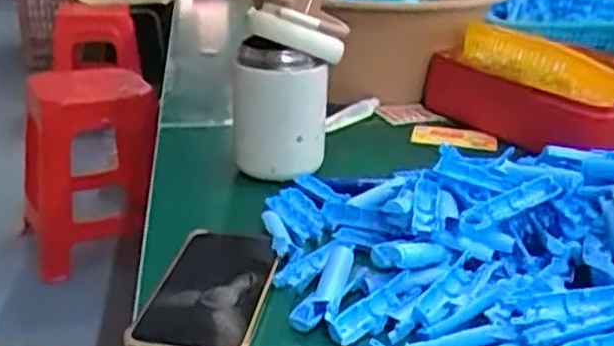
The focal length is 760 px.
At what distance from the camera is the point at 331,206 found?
0.635 metres

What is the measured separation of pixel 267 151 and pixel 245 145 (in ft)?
0.079

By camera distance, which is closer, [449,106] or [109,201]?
[449,106]

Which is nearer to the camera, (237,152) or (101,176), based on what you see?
(237,152)

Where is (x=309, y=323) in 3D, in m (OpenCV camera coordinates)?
(0.002, 0.096, 0.480)

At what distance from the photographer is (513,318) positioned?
1.492 ft

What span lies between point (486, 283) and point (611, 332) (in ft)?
0.299

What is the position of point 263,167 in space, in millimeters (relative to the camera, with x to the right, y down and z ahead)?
(-40, -5, 696)

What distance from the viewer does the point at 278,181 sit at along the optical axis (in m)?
0.700

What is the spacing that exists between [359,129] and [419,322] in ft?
1.550

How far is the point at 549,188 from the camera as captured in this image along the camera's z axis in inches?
22.83

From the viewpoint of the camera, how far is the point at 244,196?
2.242 feet

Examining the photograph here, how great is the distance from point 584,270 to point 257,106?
1.001 ft

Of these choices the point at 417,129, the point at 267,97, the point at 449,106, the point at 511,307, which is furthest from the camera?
the point at 449,106

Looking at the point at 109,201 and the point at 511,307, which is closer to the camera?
the point at 511,307

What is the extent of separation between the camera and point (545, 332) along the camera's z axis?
448 mm

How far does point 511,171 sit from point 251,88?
233 mm

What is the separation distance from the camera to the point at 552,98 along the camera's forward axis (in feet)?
2.645

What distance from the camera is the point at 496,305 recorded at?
0.469 metres

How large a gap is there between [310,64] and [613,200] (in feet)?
0.902

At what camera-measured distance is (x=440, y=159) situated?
0.639 meters

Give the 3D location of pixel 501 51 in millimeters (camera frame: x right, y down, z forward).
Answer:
(222, -139, 873)

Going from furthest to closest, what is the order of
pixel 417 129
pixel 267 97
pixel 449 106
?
pixel 449 106, pixel 417 129, pixel 267 97
